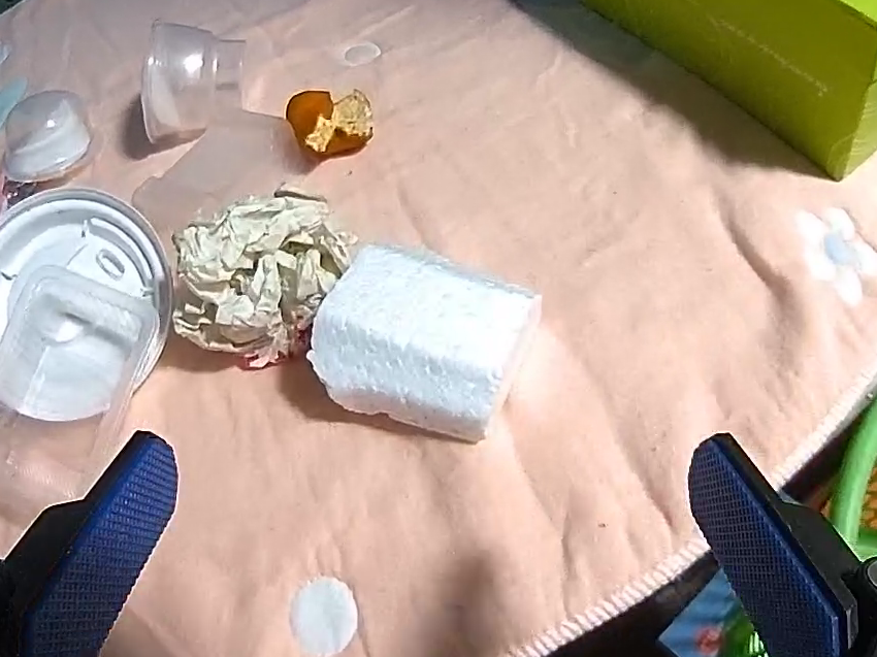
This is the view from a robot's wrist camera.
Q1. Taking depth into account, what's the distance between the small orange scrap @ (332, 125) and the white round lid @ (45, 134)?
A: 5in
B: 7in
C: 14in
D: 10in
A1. B

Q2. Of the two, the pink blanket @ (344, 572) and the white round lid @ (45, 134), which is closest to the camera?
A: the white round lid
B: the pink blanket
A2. B

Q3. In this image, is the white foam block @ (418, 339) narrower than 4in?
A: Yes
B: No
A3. A

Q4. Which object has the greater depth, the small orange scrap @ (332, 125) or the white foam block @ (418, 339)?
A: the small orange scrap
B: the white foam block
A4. A

